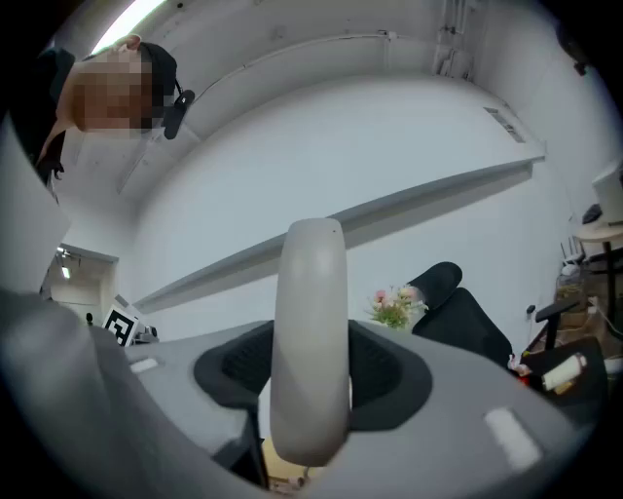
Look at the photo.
1. How far away does the handset at pixel <309, 341> sit from the point where this was shot?
(A) 9 centimeters
(B) 4 centimeters
(A)
2. How far away does the spot at <213, 219> sit from the point where this was shot?
(A) 24 centimeters
(B) 93 centimeters
(C) 47 centimeters
(B)
3. How far away does the spot at <260, 357> sit from the point where this was shot?
(A) 26 centimeters
(B) 8 centimeters
(C) 15 centimeters
(B)
4. How far away does the spot at <338, 324> sit from the point where this was shot?
(A) 1 centimeter
(B) 3 centimeters
(C) 5 centimeters
(D) 9 centimeters
(D)
5. How far away does the spot at <247, 230> sit from the point where this was shot?
(A) 58 centimeters
(B) 82 centimeters
(C) 29 centimeters
(D) 41 centimeters
(B)
6. How far away does the spot at <416, 341> sit from the point where this was shot?
(A) 9 centimeters
(B) 4 centimeters
(C) 6 centimeters
(C)
